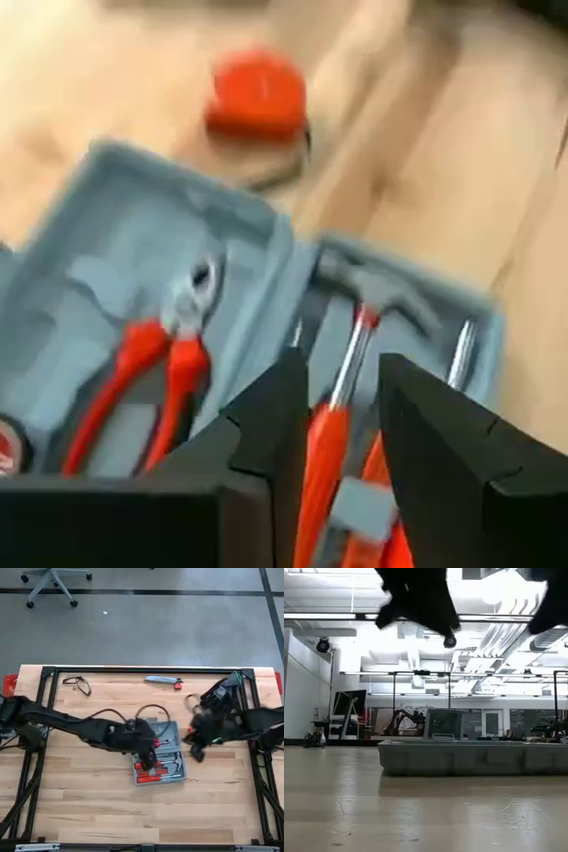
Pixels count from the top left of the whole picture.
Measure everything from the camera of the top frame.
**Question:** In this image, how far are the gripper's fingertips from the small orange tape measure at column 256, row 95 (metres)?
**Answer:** 0.26

